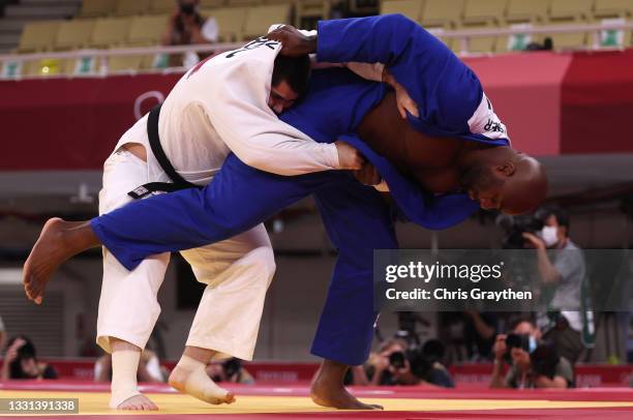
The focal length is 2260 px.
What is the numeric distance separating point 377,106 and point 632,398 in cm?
169

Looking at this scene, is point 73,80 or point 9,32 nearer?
point 73,80

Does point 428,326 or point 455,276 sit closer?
point 455,276

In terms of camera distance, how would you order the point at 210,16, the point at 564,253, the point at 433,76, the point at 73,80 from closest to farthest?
the point at 433,76
the point at 564,253
the point at 73,80
the point at 210,16

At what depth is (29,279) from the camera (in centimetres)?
578

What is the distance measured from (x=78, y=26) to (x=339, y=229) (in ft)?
49.8

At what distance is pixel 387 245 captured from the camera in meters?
6.13

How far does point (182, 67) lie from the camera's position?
1570 centimetres

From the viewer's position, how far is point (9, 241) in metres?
21.2

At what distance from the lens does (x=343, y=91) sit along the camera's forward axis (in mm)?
5840

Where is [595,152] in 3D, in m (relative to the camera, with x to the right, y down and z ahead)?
(1.73, -0.36, 14.05)

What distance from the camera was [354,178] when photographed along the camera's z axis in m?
5.98

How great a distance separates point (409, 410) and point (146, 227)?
82 cm

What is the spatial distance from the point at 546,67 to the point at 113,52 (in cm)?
302

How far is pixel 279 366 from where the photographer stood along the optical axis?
16375 millimetres

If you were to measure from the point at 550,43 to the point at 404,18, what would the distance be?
9.24 metres

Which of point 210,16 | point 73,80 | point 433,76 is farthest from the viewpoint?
point 210,16

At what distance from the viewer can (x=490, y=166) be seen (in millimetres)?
5555

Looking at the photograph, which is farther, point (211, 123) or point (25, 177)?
point (25, 177)

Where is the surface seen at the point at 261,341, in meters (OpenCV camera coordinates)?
(-0.48, 1.14, 19.55)

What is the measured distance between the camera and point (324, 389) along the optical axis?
6078mm

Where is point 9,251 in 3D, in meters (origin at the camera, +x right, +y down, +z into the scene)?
(-2.89, 0.39, 21.30)

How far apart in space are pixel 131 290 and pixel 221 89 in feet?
1.80
